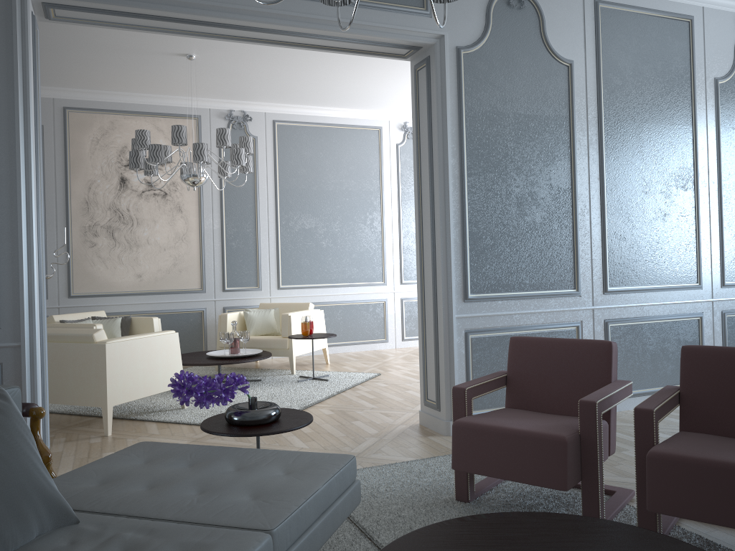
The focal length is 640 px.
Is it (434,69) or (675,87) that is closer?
(434,69)

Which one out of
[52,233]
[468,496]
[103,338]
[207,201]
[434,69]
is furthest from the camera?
[207,201]

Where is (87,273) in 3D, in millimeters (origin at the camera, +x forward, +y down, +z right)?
(6183, 90, -2716)

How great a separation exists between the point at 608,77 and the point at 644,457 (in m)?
2.72

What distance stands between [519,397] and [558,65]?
2.17 metres

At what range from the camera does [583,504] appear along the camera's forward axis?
2.22m

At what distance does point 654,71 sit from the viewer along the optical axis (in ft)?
13.6

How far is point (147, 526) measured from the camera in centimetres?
146

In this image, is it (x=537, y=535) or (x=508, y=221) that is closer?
(x=537, y=535)

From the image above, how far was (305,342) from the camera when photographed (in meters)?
5.95

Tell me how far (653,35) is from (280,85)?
3398 millimetres

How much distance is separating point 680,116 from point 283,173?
4.04 m

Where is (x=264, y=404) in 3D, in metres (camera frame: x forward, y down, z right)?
(2.40, 0.53, -0.39)

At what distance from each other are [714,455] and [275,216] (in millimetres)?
5526

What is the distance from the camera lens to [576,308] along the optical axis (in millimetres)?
3877

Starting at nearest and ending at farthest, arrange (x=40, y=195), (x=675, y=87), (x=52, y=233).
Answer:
(x=40, y=195), (x=675, y=87), (x=52, y=233)

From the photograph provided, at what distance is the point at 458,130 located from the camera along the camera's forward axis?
359 cm

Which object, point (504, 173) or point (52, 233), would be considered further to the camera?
point (52, 233)

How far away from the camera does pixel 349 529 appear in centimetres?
228

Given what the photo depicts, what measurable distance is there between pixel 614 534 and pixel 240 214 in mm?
5613

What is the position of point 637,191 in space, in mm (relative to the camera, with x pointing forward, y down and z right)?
(4084, -465, 1734)

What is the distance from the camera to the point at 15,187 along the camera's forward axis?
9.00ft

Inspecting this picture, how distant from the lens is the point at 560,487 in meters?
2.14
